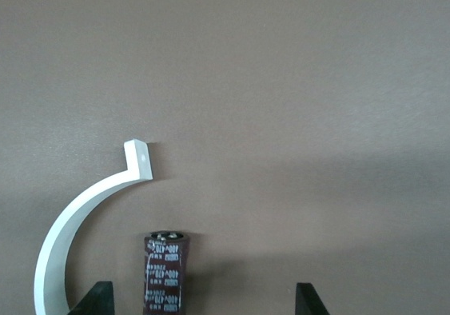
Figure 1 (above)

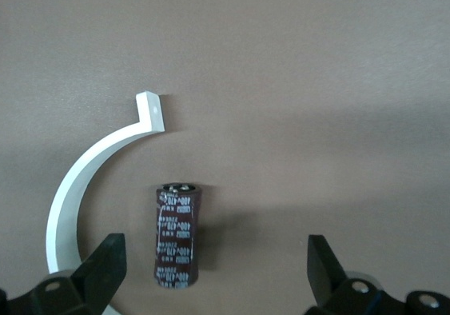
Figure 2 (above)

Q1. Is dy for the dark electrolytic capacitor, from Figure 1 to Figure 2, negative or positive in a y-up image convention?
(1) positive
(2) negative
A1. 1

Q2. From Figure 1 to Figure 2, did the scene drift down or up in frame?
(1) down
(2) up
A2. 2

